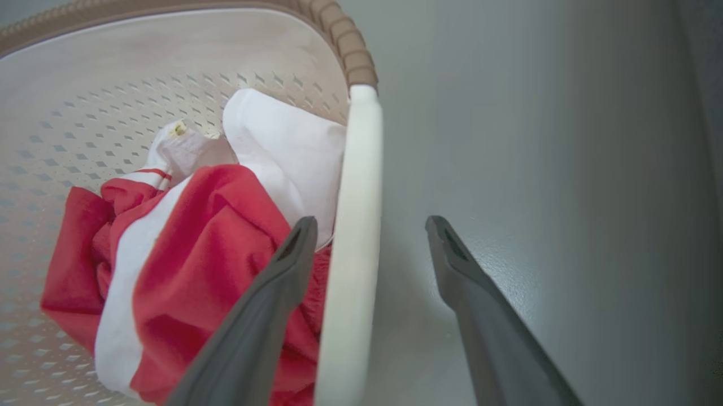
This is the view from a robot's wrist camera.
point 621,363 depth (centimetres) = 15.1
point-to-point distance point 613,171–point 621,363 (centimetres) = 11.8
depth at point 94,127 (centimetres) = 19.6
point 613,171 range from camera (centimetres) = 17.9
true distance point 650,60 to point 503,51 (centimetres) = 10.3
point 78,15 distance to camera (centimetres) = 13.2
